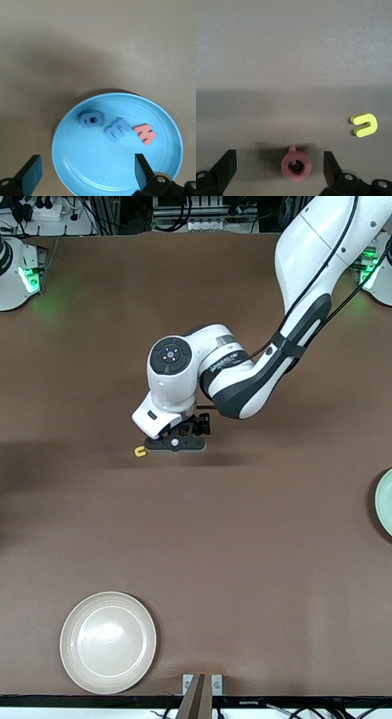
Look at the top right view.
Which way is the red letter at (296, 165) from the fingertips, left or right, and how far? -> 1.7 centimeters to the right
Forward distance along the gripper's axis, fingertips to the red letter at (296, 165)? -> 0.8 centimeters
